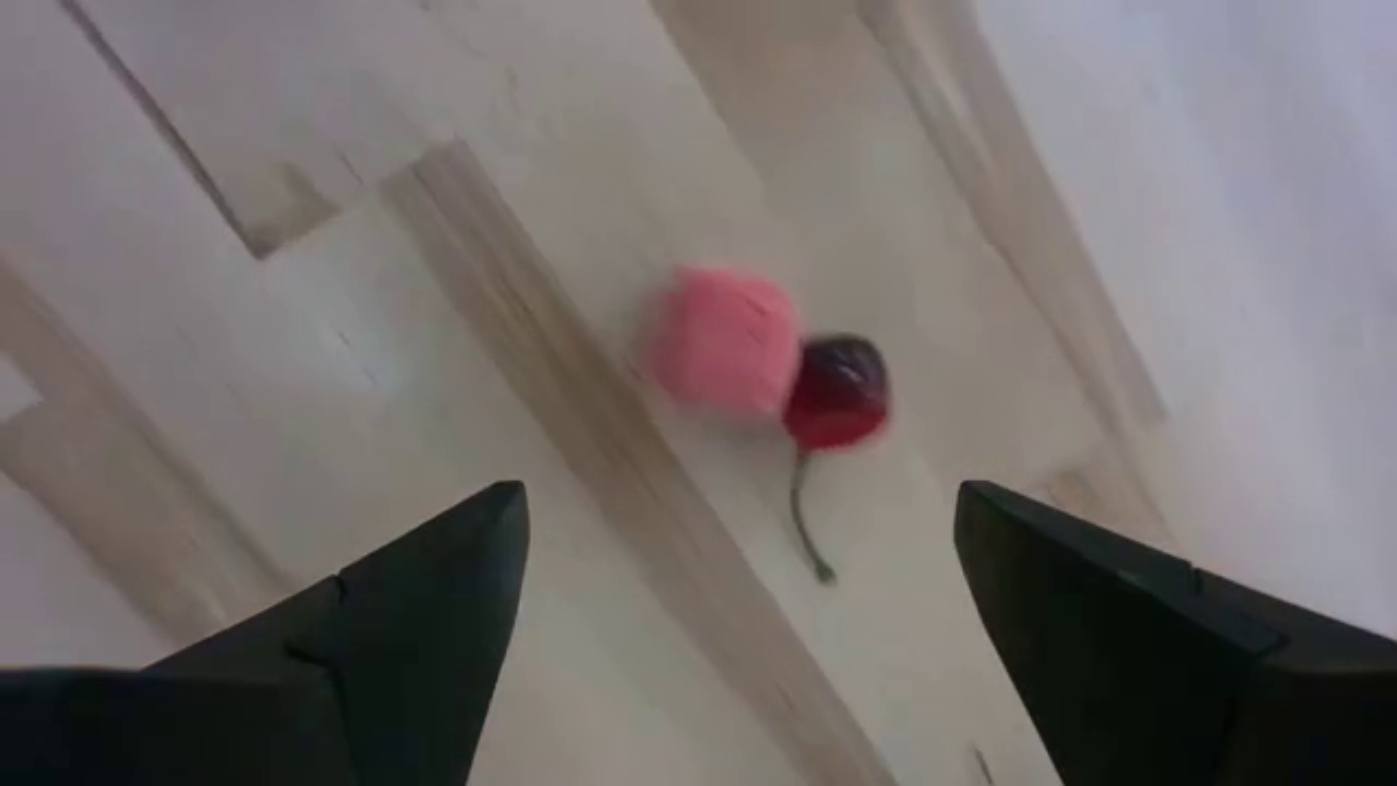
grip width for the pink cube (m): 0.026
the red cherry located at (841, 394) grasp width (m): 0.019
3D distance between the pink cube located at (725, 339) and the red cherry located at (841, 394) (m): 0.024
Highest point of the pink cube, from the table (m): 0.023
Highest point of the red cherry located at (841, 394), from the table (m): 0.020
